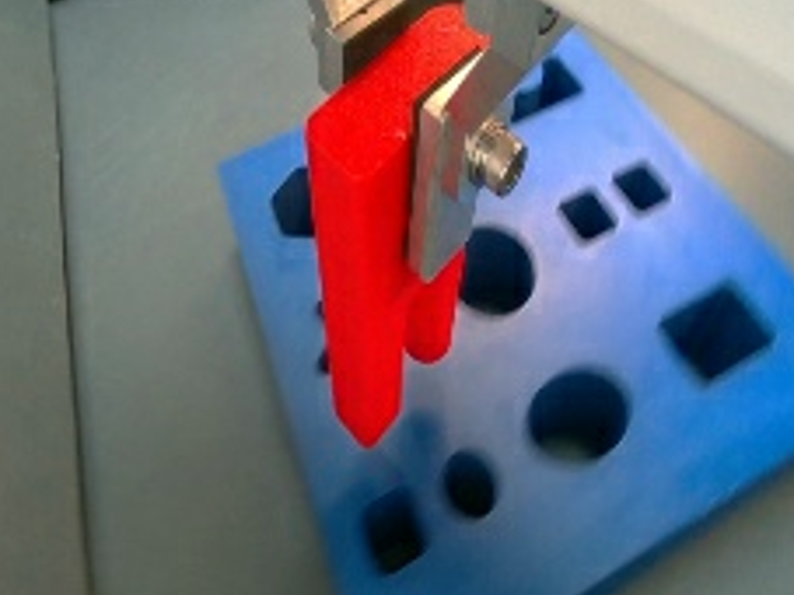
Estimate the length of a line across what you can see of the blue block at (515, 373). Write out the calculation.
True size ≈ 22.7 cm
Opposite edges: (298, 449), (791, 278)
Size in the image = √((791 - 298)² + (449 - 278)²) = 522 px
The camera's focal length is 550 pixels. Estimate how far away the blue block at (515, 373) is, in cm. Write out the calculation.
Depth = focal length · true size / size in the image = 550 · 22.7 / 522 = 23.9 cm
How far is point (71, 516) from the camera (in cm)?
26.4
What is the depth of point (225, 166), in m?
0.307
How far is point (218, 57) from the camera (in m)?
0.439
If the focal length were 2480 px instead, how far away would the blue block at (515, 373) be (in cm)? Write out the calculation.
Depth = focal length · true size / size in the image = 2480 · 22.7 / 522 = 107.8 cm
